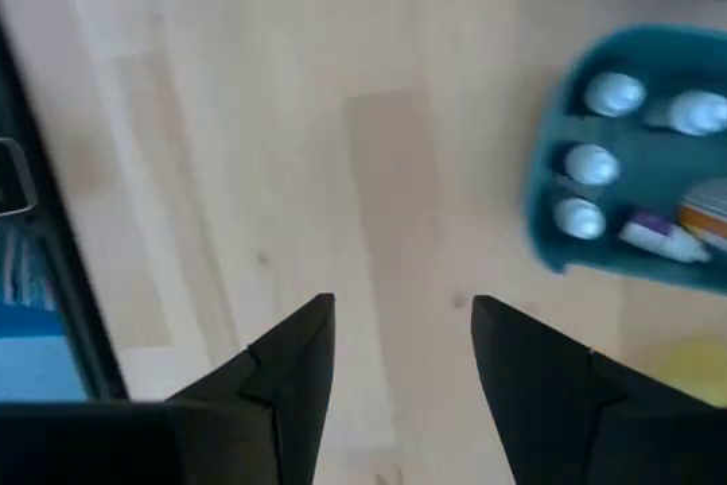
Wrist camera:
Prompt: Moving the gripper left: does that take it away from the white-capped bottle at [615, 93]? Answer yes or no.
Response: Yes

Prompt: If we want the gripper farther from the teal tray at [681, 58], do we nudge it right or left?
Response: Left

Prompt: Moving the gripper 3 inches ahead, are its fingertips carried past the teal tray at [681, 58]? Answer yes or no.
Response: No

